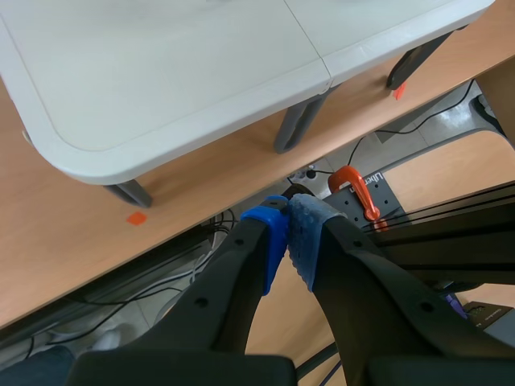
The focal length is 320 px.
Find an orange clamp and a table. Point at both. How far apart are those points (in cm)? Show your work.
Orange clamp: at (354, 185), depth ≈ 50.0 cm
Table: at (161, 64), depth ≈ 29.6 cm
Difference in the image plane ≈ 26.4 cm
Depth difference = 50.0 - 29.6 = 20.4 cm
Total distance = √(difference in the image plane² + depth difference²) = √(26.4² + 20.4²) = 33.4 cm
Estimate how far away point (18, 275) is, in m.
0.45
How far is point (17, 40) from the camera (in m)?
0.28
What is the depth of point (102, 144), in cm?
27.4
